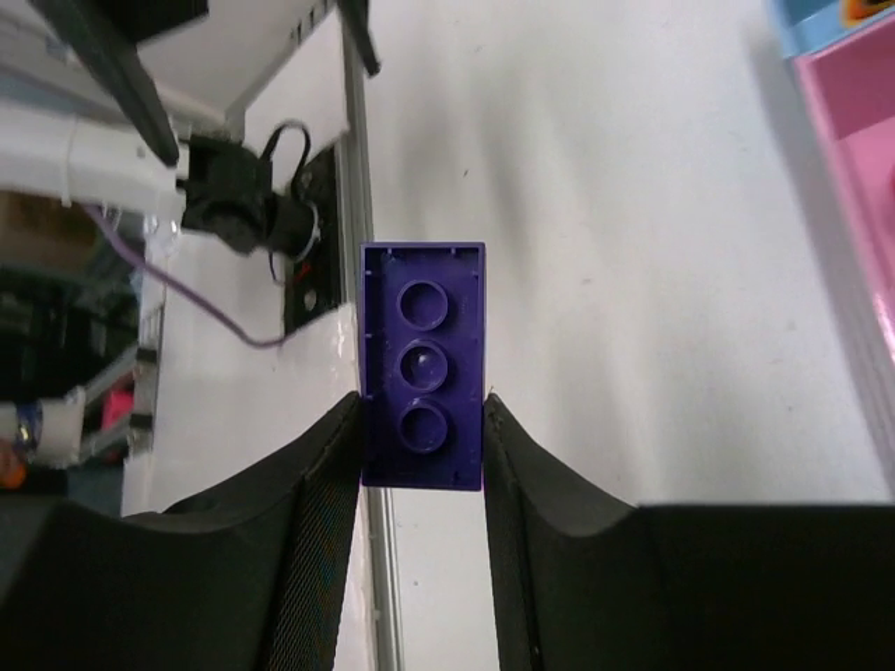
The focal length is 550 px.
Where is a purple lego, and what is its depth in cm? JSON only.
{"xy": [421, 290], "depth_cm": 14.2}
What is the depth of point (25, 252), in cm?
389.6
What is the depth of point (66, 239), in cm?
414.4
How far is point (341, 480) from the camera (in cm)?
11.0
